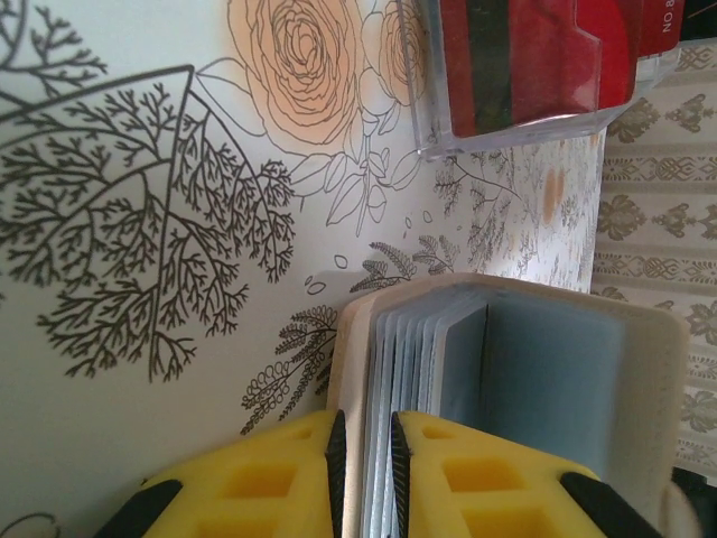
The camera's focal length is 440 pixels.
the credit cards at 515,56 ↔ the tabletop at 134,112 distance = 0.099 m.
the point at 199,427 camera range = 0.075 m.
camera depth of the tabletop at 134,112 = 0.060 m.
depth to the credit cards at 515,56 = 0.116 m.
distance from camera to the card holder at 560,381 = 0.122 m.
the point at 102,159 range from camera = 0.057 m.
